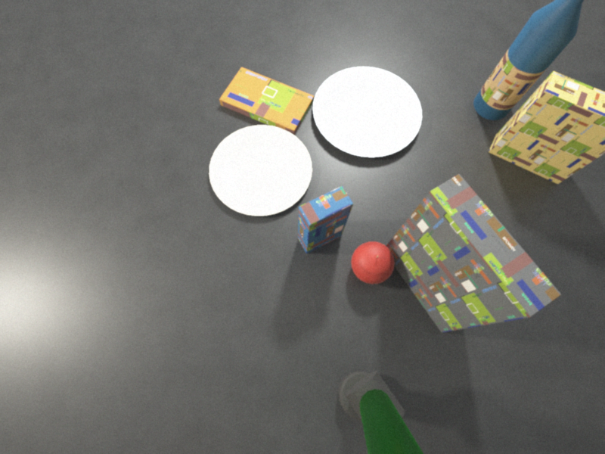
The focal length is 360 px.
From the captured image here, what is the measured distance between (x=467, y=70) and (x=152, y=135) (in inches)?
32.26

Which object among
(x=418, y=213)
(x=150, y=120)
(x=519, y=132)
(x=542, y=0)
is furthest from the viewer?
(x=542, y=0)

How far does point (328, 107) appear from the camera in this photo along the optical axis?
0.880 meters

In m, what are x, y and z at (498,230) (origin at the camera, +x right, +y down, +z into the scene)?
(0.262, 0.005, 0.478)

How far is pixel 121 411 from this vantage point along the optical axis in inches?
25.71

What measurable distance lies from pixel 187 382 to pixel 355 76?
795 millimetres

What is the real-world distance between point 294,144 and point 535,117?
500 mm

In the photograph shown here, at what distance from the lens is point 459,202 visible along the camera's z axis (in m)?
0.491

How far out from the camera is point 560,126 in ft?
2.311

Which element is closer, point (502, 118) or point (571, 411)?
point (571, 411)

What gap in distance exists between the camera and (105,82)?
2.974 feet

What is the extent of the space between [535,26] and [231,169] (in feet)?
2.192

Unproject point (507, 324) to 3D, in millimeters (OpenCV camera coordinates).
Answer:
(410, 195, 718)

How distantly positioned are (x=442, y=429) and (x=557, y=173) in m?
0.602

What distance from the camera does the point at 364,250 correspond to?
2.269 feet

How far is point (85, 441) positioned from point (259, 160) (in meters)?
0.636

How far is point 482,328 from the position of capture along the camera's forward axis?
0.715 meters

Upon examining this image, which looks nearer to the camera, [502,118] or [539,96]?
[539,96]

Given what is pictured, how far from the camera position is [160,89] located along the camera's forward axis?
901 mm

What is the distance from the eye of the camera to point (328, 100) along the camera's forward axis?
0.886 meters

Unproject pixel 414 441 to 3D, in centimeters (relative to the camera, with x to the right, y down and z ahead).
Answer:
(9.8, 18.7, 31.2)

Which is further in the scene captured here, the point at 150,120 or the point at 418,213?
the point at 150,120

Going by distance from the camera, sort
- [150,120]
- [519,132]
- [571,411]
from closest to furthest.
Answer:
[571,411] → [519,132] → [150,120]
